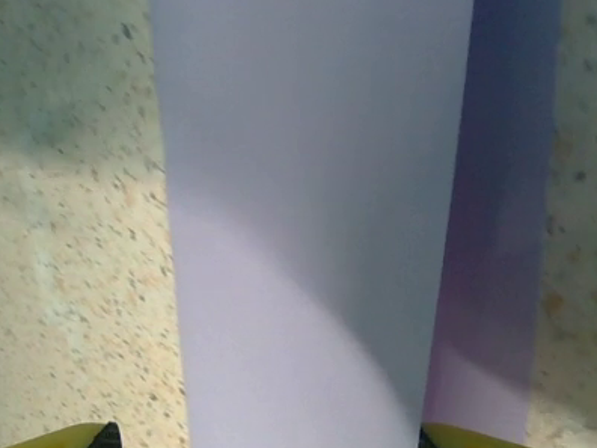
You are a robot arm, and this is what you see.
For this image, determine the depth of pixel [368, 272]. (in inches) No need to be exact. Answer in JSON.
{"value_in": 5}
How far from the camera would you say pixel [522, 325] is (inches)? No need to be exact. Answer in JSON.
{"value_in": 4}
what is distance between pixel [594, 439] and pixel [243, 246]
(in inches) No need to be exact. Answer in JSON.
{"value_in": 3}
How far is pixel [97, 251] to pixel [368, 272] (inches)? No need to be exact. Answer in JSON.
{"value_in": 5}
